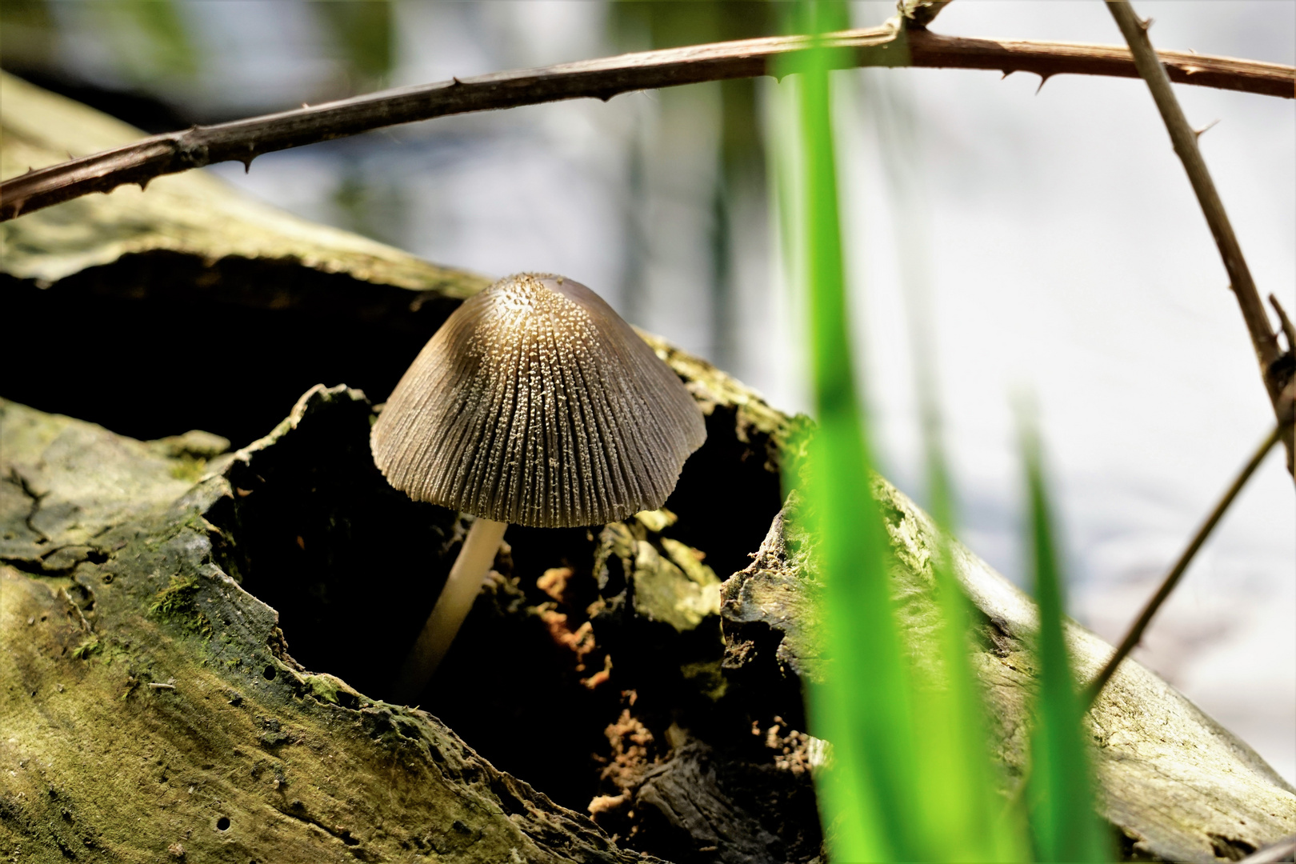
distance camera the mushroom stem
Options: 0.06 meters | 0.11 meters
0.11 meters
Estimate the camera's range to the mushroom.
Options: 0.10 meters | 0.14 meters
0.10 meters
From this vantage point, how far off is pixel (x=0, y=692)?
Options: 0.13 meters | 0.09 meters
0.09 meters
